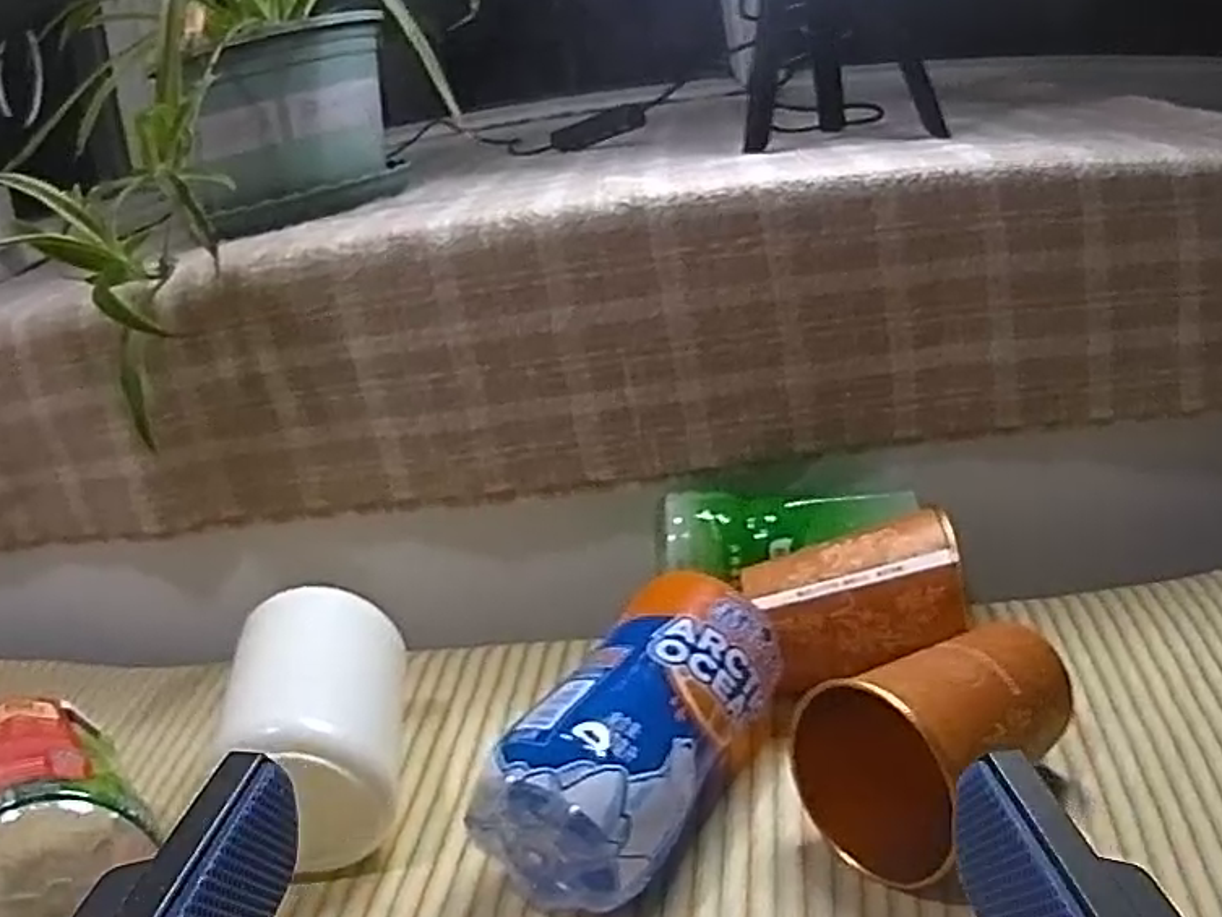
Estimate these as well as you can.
Grasp planning: width of the blue bottle located at (x=630, y=749)? I need it in millimetres. Number only.
Answer:
63
Find the distance between the blue bottle located at (x=630, y=749) and the camera. I need it in millimetres. Number only.
Answer:
302
I want the one farther from the camera, the orange can or the green bottle located at (x=776, y=521).
Answer:
green bottle
